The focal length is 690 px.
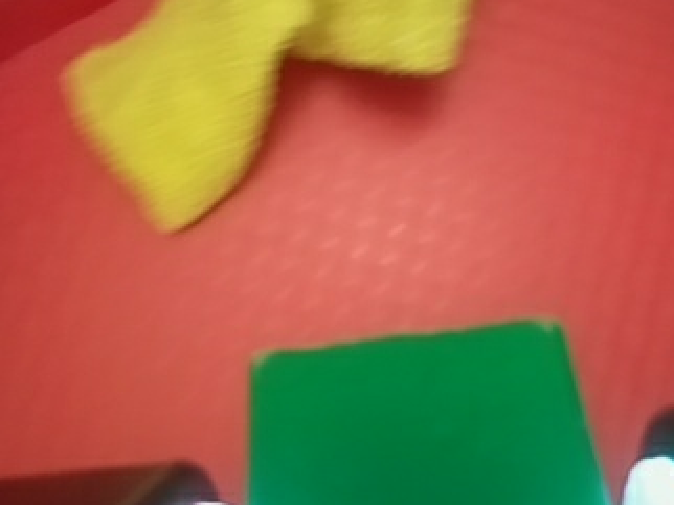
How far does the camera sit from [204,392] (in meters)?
0.185

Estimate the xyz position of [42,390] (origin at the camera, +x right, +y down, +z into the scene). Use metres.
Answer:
(-0.077, 0.036, 0.187)

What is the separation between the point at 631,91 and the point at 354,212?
0.282 feet

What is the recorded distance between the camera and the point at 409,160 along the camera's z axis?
18.8 centimetres

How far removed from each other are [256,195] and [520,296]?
0.076 meters

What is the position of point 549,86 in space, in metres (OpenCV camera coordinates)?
(0.059, -0.047, 0.189)

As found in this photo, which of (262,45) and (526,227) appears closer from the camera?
(262,45)

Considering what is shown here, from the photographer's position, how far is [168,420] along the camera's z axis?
0.608 ft

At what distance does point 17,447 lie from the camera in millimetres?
187

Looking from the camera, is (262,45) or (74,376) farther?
(74,376)

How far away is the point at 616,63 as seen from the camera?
0.188 metres

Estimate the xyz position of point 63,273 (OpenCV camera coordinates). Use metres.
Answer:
(-0.072, 0.005, 0.190)

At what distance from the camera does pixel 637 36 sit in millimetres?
189

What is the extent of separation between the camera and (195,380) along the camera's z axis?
0.609 ft

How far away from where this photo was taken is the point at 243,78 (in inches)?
6.28

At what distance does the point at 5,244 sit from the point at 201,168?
6.0 centimetres

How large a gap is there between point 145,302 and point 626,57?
149 millimetres

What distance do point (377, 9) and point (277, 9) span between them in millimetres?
22

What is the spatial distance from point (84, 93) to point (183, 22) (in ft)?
0.110

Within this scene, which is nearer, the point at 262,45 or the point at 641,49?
the point at 262,45

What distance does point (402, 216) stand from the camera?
0.187 meters
